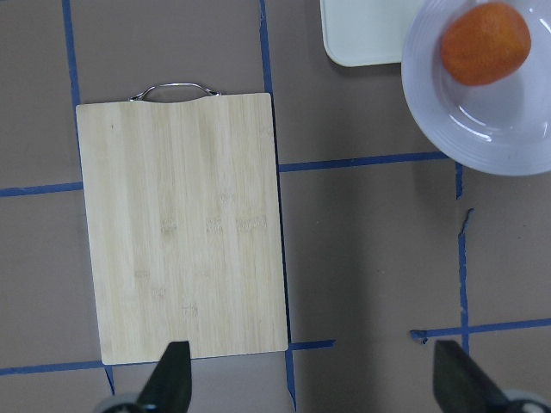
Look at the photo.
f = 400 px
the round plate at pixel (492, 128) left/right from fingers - 23.3 centimetres right.
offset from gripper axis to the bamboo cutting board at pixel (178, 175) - 13.8 centimetres left, 6.1 centimetres up.
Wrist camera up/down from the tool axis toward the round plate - Up.
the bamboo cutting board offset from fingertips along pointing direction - 35.2 centimetres.
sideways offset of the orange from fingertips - 18.5 centimetres right.
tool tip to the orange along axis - 23.5 centimetres.
